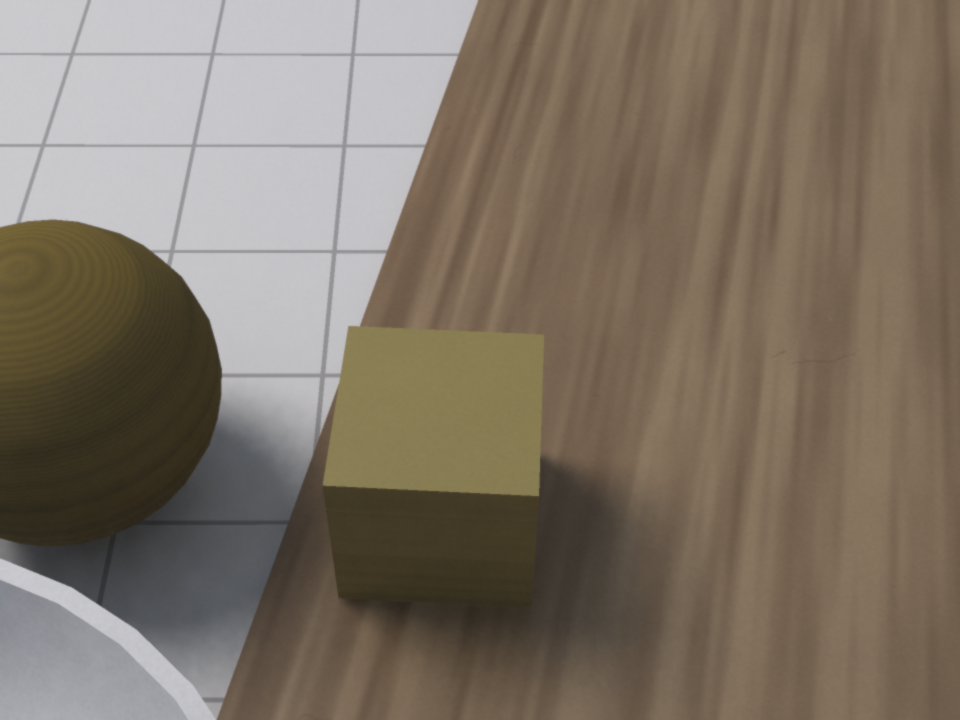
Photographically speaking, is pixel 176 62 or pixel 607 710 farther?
pixel 176 62

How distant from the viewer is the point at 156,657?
187mm

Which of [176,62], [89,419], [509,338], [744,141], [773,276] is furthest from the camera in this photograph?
[176,62]

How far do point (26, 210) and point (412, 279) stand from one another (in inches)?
3.62

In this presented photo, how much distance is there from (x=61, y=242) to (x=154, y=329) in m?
0.021

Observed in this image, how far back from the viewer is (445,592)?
0.234 meters

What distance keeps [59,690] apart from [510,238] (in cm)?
14.2

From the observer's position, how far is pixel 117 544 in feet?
0.813

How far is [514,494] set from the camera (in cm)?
21.1

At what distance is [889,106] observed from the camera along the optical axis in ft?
1.079

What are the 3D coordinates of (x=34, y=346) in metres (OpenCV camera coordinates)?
(-0.069, -0.002, 0.208)

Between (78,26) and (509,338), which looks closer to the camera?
(509,338)

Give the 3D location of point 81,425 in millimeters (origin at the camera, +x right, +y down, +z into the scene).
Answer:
(-62, 10, 211)

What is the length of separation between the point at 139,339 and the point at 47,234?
25 millimetres

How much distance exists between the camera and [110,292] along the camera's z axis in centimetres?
21.7

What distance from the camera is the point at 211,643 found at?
0.234 metres

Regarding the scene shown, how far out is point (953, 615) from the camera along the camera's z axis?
236 mm
